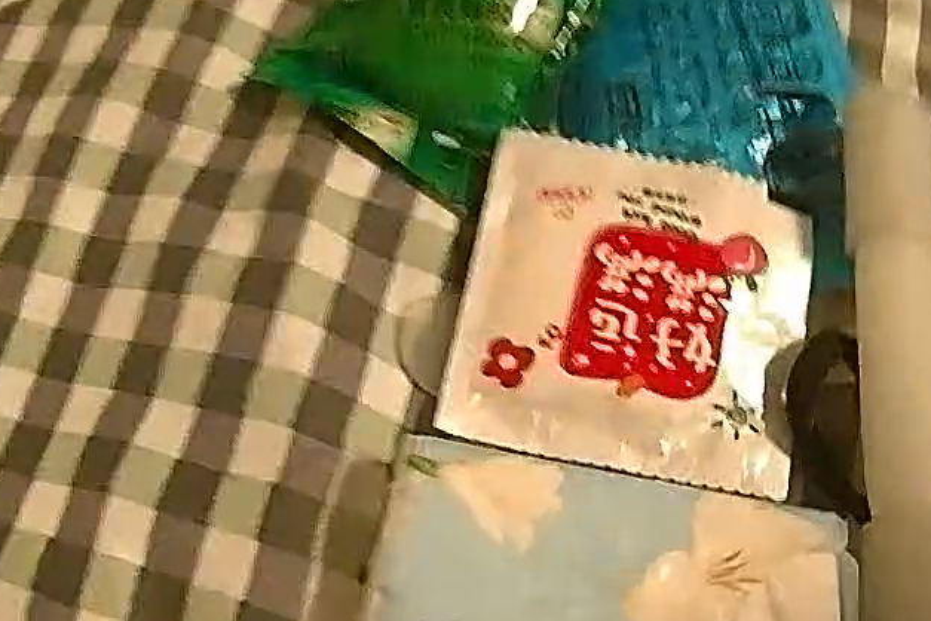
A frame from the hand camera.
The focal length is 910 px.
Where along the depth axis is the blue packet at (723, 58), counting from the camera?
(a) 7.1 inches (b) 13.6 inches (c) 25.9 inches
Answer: a
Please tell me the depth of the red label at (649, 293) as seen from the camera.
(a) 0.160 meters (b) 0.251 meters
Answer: a
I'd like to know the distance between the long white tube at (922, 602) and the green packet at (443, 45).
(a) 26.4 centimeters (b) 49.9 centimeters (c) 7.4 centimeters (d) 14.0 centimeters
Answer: d
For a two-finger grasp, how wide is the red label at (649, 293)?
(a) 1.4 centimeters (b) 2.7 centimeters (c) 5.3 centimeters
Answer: b
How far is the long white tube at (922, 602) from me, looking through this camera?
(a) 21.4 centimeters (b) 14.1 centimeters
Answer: b
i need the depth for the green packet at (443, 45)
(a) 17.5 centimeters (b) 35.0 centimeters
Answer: a
